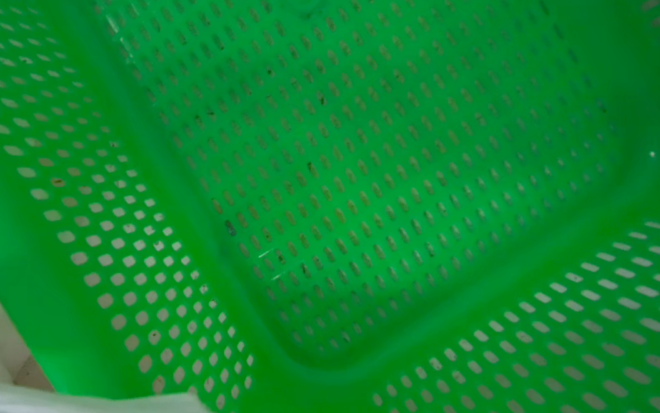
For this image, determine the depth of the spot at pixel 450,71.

around 21.0 cm

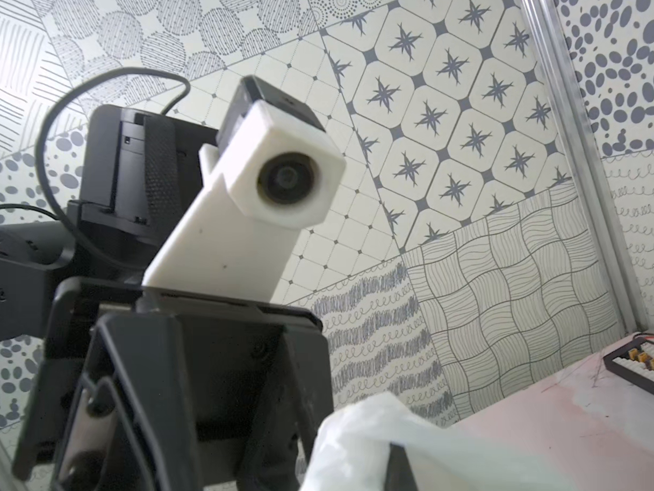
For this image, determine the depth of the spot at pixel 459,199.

around 55.9 cm

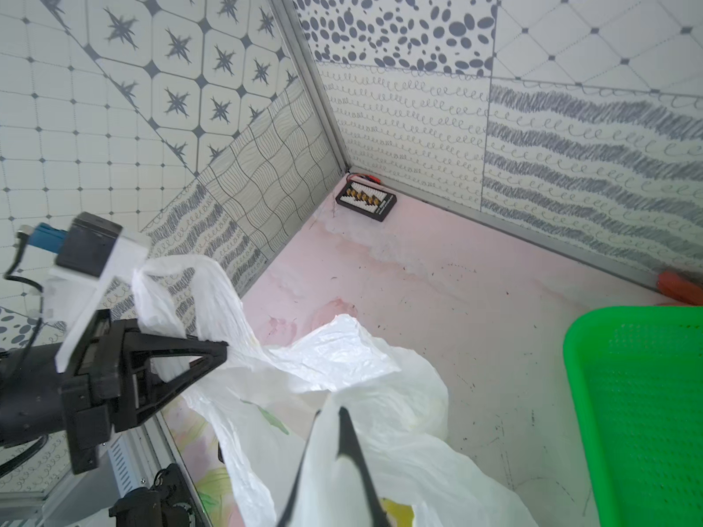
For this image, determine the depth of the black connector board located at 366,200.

around 71.8 cm

